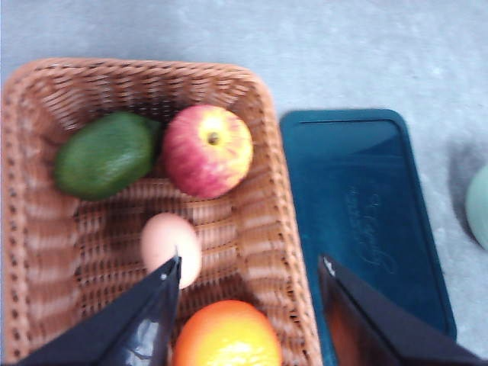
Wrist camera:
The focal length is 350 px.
### Would it be wrong to say the green fruit located at (110, 152) is in the right half of the picture?
Yes

### Suppose the arm on whichever side of the frame is closer handles the green fruit located at (110, 152). Is that the left-side arm?
Yes

### In image coordinates where y increases downward, which object has the bigger y value: the red-yellow apple or the egg located at (168, 235)?
The egg

### After spinning the image a half circle, would the basket located at (72, 258) lie left or right of centre?
Right

